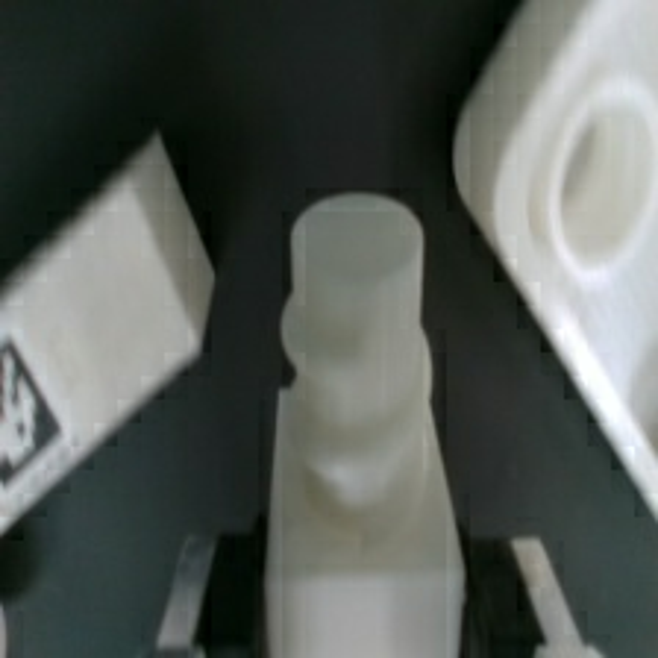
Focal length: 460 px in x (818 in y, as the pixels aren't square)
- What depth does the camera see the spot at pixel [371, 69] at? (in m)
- 0.141 m
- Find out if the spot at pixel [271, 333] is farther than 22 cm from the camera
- No
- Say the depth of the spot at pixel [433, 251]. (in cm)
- 15.8 cm
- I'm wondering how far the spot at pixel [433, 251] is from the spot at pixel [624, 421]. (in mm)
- 66 mm
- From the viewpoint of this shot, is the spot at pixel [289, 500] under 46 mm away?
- No
